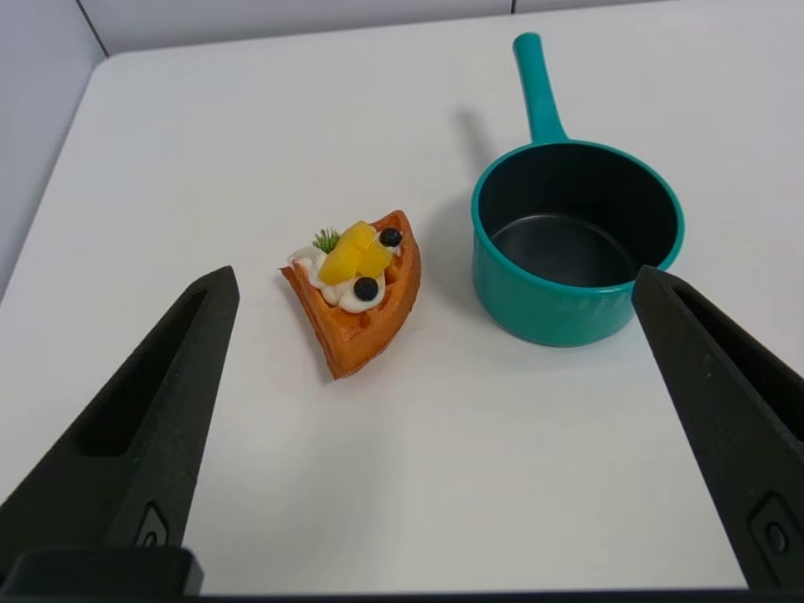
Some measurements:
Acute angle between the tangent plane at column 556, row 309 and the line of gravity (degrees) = 5°
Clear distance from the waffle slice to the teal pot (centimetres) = 3.1 centimeters
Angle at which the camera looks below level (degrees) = 56°
